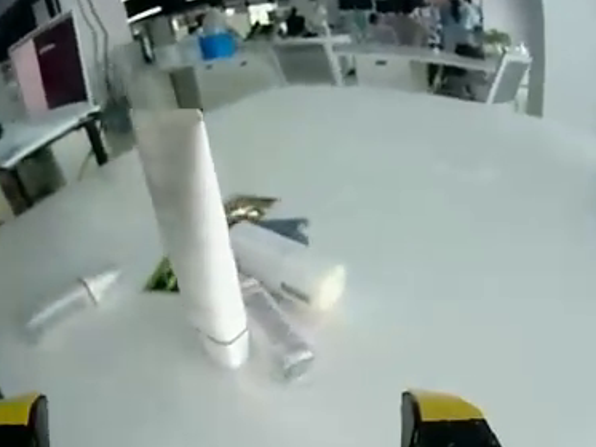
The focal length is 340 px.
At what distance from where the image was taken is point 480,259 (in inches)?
12.92

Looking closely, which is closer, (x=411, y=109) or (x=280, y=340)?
(x=280, y=340)

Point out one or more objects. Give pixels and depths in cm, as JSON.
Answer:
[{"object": "tall white tube", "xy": [195, 243], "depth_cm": 18.0}, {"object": "white bottle", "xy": [72, 302], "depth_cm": 27.4}, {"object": "fat white tube", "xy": [286, 264], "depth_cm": 28.6}, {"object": "slim silvery bottle", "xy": [274, 331], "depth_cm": 23.3}, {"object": "round white table", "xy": [484, 233], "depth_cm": 36.6}]

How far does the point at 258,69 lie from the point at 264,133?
2104 mm

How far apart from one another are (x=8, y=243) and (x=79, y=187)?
0.205m

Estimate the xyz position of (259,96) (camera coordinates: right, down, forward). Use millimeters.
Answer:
(-113, -426, 1075)

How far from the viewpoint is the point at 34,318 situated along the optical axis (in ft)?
0.805

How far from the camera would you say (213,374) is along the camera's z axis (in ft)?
0.767

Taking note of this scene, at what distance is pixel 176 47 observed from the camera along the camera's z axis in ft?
9.921

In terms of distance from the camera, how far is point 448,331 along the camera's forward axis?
257 millimetres

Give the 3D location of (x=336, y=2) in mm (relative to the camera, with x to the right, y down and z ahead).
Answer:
(767, -3348, 4366)

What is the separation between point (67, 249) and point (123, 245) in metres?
0.098

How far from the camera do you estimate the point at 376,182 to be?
19.06 inches

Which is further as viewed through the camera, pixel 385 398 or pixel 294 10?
pixel 294 10

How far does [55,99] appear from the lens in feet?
2.063

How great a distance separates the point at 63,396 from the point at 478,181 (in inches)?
23.19

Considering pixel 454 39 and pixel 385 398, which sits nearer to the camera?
pixel 385 398

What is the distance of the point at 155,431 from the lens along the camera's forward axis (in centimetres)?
18.9
